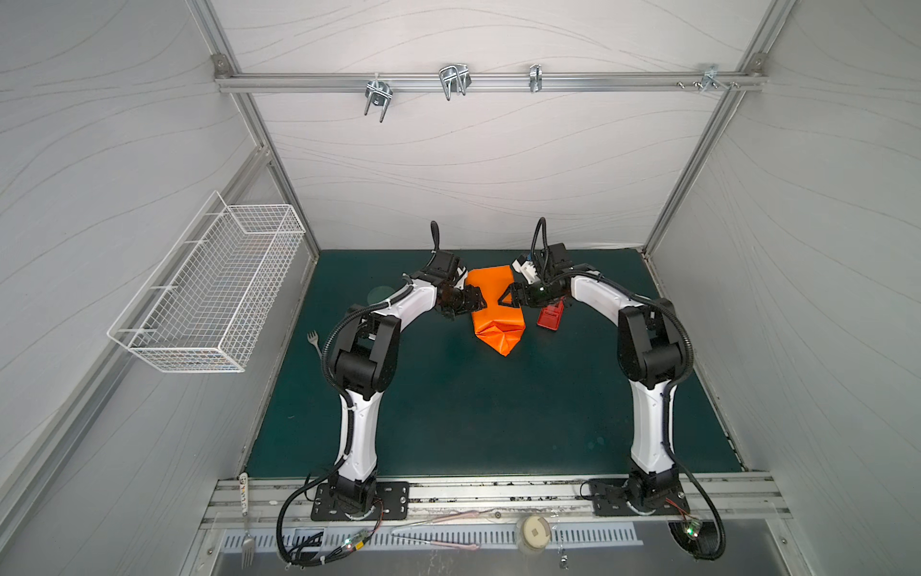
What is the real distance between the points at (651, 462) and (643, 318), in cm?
26.4
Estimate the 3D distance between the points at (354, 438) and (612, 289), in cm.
54.4
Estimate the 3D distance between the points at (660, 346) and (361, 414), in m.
0.517
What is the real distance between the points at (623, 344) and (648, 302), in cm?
8.7
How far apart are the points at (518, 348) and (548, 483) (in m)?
0.348
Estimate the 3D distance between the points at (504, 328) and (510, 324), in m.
0.018
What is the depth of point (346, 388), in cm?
58.7
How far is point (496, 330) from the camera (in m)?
0.982
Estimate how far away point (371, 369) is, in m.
0.560
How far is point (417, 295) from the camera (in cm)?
68.2
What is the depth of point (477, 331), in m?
0.963
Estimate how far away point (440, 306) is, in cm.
77.8
